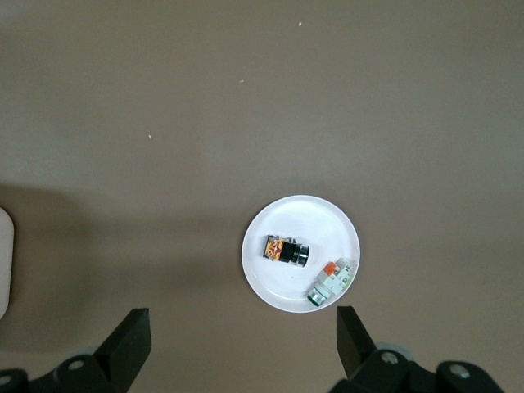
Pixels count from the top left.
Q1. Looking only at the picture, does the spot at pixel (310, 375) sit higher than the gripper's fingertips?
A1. No.

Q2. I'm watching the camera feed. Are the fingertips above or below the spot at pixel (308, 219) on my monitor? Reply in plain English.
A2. The fingertips appear below the spot at pixel (308, 219) in the 2D image.

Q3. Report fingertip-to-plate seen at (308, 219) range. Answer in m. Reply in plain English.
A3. It measures 0.347 m.

